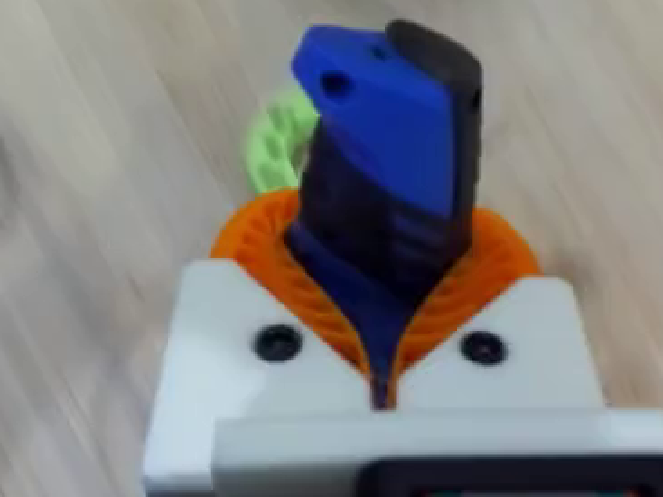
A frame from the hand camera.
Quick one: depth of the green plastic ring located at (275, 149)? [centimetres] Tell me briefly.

The camera is 40.1 cm from the green plastic ring located at (275, 149).

